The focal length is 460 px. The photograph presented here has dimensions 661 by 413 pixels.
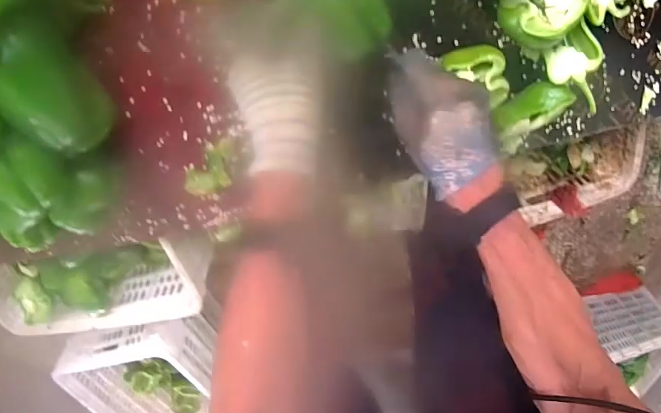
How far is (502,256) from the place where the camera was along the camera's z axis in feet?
1.112

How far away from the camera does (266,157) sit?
0.325 meters

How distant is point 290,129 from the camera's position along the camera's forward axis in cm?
32.1

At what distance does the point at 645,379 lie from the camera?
4.288ft

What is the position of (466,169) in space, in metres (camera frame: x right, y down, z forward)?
(0.107, -0.027, 0.349)

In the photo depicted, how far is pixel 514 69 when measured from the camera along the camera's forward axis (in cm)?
45.9

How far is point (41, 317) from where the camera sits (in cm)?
69.5

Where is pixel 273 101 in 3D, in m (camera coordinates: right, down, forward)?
(-0.040, -0.074, 0.315)

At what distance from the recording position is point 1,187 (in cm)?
33.2

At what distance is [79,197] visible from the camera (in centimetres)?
42.5

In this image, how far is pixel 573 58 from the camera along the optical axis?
15.89 inches
